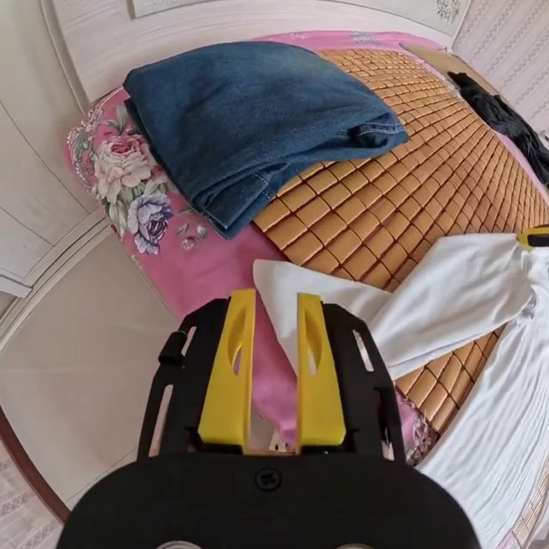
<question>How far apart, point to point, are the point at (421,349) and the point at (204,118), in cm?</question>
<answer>I'd say 31.9 centimeters.</answer>
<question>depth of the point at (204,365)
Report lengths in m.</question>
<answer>The depth is 0.078 meters.</answer>
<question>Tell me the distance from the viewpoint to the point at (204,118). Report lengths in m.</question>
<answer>Depth: 0.209 meters.</answer>
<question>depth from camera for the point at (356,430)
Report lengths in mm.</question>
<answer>Approximately 59 millimeters.</answer>
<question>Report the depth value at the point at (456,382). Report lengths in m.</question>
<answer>Looks like 0.209 meters.</answer>
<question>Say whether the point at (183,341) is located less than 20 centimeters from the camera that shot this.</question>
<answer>yes</answer>
